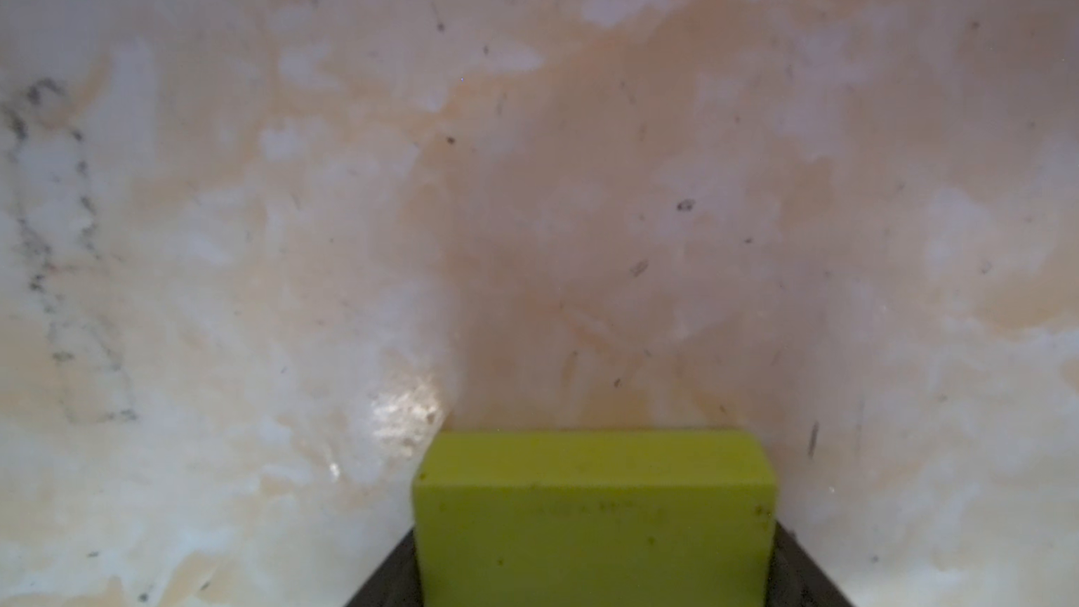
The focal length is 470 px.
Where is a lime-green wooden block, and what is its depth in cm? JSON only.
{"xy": [574, 528], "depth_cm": 7.9}
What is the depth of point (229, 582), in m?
0.10
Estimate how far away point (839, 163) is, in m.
0.08
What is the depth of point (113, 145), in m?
0.07
